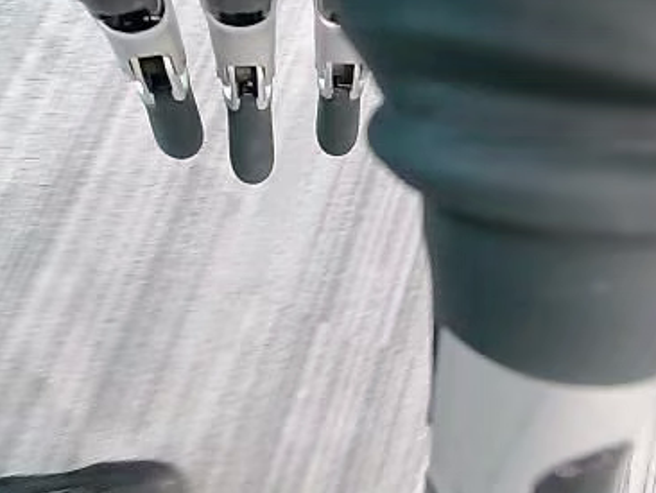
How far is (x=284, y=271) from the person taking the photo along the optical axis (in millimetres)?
612

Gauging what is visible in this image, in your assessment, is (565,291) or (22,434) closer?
(565,291)

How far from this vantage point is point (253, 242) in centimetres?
59.9

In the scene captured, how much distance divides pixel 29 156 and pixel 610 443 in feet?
1.866

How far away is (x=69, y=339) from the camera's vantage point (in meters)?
0.515

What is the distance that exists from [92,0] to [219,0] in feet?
0.084

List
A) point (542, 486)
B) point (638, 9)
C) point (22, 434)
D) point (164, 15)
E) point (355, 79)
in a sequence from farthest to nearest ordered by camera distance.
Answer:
point (22, 434) → point (355, 79) → point (164, 15) → point (542, 486) → point (638, 9)

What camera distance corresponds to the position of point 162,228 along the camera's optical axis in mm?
561

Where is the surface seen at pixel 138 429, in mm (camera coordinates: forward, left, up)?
(533, 191, -184)

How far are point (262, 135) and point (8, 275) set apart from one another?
17.13 inches

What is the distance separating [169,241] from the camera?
56.2 cm

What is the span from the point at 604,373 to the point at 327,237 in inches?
22.88

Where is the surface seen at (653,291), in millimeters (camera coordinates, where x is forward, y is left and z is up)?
(54, -30, -4)

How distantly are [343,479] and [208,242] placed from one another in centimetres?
30.7

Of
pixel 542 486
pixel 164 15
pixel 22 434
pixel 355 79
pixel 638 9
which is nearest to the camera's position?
pixel 638 9

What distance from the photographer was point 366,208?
66.7cm

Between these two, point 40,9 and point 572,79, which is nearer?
point 572,79

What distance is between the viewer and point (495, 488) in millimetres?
71

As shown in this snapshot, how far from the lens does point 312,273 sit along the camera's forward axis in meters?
0.626

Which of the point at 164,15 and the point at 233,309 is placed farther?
the point at 233,309

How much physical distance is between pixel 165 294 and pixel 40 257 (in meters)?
0.127

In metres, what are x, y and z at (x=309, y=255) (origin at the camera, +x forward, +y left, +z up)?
(0.626, 0.023, -0.010)

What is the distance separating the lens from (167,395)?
0.547 meters
